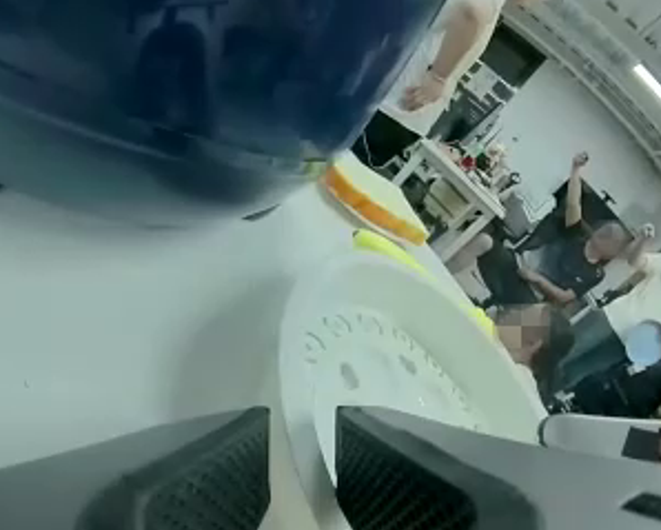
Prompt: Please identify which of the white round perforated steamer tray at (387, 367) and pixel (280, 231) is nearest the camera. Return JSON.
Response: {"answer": "white round perforated steamer tray at (387, 367)"}

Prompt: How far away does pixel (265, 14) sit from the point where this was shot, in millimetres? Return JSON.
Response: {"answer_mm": 82}

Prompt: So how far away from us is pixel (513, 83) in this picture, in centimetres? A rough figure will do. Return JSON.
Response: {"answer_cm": 389}

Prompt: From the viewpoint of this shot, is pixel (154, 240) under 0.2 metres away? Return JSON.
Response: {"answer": true}

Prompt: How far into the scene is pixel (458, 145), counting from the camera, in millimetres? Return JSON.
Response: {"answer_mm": 2382}

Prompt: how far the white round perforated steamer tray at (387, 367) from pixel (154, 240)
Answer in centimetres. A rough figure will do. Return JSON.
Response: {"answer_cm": 14}

